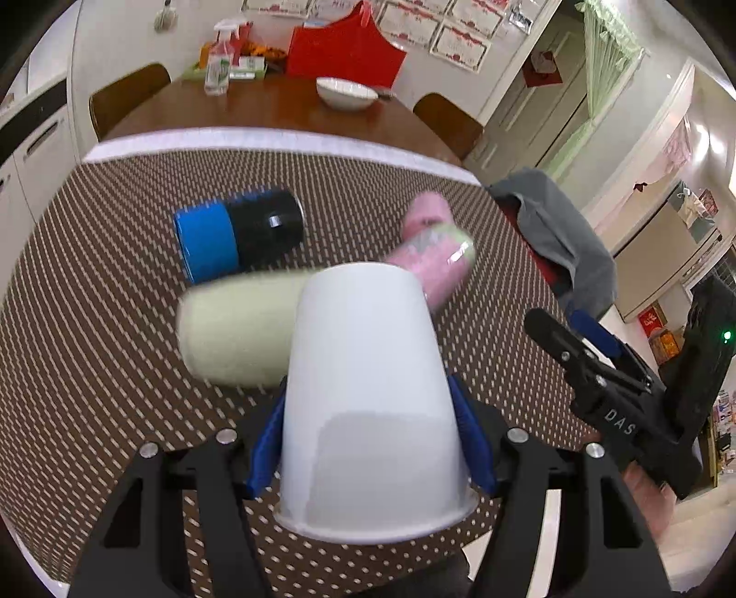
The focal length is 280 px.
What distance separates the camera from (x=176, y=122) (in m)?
0.361

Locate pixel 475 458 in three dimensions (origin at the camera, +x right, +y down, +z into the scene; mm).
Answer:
(33, 46, 74)

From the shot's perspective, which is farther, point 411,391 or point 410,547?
point 410,547

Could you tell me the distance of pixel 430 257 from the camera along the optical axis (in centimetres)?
23.9

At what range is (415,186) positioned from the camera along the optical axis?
1.453 ft

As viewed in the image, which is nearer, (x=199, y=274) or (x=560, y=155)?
(x=199, y=274)

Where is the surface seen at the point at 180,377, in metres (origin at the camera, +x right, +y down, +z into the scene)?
(-0.145, 0.053, 0.177)

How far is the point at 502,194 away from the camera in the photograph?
2.160ft

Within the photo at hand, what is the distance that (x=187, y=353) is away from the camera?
0.470ft

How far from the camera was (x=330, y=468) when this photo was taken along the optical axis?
7.0cm

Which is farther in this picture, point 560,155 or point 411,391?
point 560,155

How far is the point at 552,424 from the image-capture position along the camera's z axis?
0.887 feet

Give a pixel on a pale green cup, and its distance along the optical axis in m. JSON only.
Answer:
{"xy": [239, 327], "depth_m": 0.149}

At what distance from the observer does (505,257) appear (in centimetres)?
41.9

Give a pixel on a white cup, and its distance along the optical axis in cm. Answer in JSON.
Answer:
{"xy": [369, 395], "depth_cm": 8.0}

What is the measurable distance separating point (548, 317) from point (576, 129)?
222.8 cm

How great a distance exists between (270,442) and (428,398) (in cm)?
5.2

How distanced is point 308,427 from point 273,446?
0.016 meters

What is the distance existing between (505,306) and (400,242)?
16.4cm
